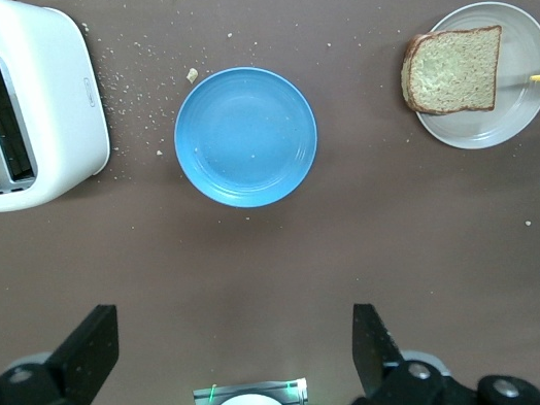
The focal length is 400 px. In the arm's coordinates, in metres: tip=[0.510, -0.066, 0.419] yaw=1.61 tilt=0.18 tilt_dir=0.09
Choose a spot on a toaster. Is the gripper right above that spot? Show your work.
Toaster: at (19, 57)
Spot straight below the gripper: (251, 126)
Gap right in the image ≈ -0.226 m
Gap up in the image ≈ 0.104 m
Image right, in the arm's axes = (cos(yaw), sin(yaw)) = (cos(1.61), sin(1.61)) = (-0.039, 0.999)
Image up, in the arm's axes = (-sin(yaw), cos(yaw)) = (-0.999, -0.039)
Move = gap right × image right + gap up × image up = -0.226 × (-0.039, 0.999) + 0.104 × (-0.999, -0.039) = (-0.095, -0.230) m
Target = tip + move = (0.510, -0.066) + (-0.095, -0.230) = (0.415, -0.296) m
Length of the move = √((-0.095)² + (-0.230)²) = 0.249 m
Lined up (within 0.02 m)? 0.249 ≥ 0.02, so no
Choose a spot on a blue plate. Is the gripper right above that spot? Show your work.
Blue plate: at (245, 137)
Spot straight below the gripper: (251, 126)
Gap right in the image ≈ -0.009 m
Gap up in the image ≈ -0.015 m
Image right, in the arm's axes = (cos(yaw), sin(yaw)) = (cos(1.61), sin(1.61)) = (-0.039, 0.999)
Image up, in the arm's axes = (-sin(yaw), cos(yaw)) = (-0.999, -0.039)
Move = gap right × image right + gap up × image up = -0.009 × (-0.039, 0.999) + (-0.015) × (-0.999, -0.039) = (0.015, -0.008) m
Target = tip + move = (0.510, -0.066) + (0.015, -0.008) = (0.525, -0.074) m
Length of the move = √(0.015² + (-0.008)²) = 0.017 m
Lined up (within 0.02 m)? 0.017 < 0.02, so yes
